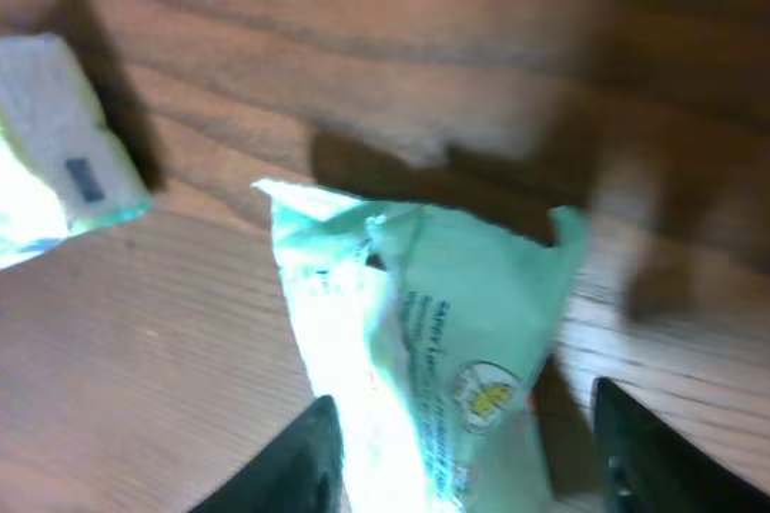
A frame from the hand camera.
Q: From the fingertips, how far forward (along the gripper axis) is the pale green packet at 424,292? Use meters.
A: 0.012
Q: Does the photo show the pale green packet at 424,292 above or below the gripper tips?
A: above
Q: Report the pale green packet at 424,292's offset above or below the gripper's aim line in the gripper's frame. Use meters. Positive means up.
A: 0.024
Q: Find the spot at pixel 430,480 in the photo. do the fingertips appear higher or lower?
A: higher
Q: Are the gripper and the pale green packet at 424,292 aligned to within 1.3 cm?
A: no
